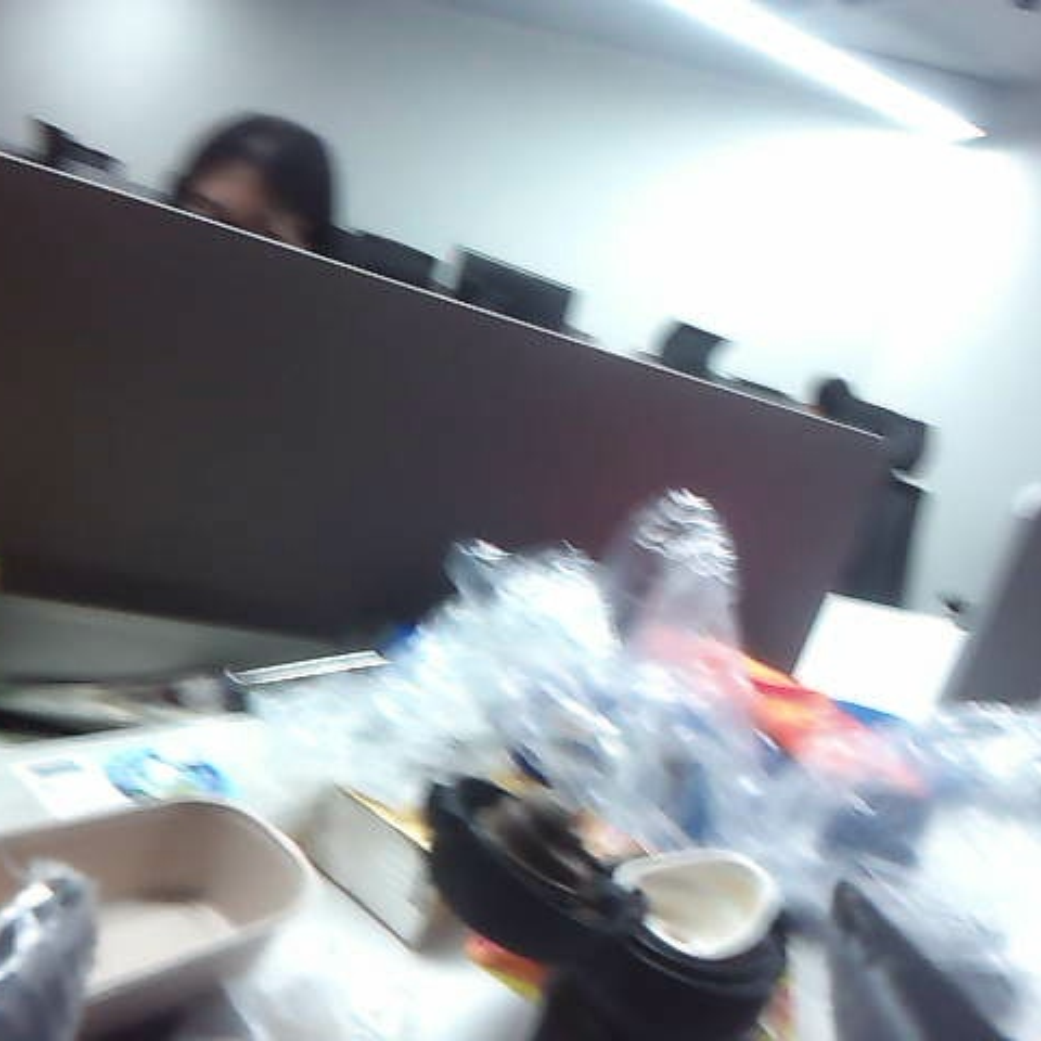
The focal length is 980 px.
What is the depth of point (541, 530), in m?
0.87
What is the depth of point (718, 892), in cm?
30.5
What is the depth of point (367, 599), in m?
0.83
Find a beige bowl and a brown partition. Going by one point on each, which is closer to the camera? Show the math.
Beige bowl: at (178, 922), depth ≈ 50.5 cm
Brown partition: at (352, 437), depth ≈ 77.6 cm
Depths: 50.5 < 77.6
Closer to the camera: beige bowl
